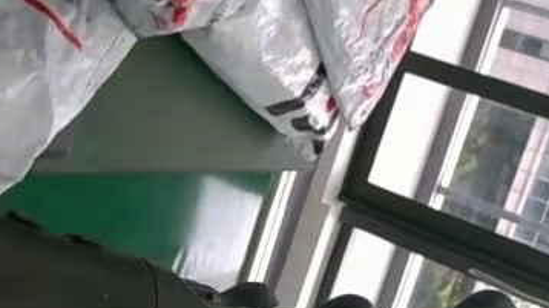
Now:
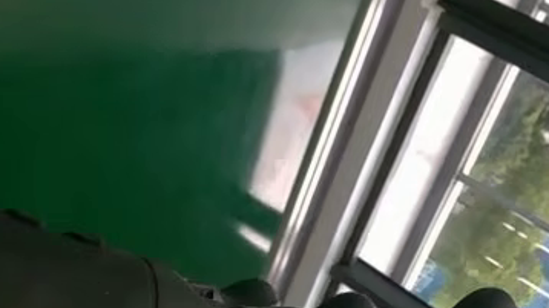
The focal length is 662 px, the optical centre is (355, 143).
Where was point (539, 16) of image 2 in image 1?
[437, 201]
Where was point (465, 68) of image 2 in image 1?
[375, 251]
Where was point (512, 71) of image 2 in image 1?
[418, 256]
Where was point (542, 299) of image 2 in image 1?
out of view
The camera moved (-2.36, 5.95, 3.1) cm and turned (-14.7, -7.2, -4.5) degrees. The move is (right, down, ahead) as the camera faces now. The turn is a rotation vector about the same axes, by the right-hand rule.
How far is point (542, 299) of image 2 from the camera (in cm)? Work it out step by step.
In image 1: out of view, so can't triangulate
Estimated depth ≈ 255.4 cm
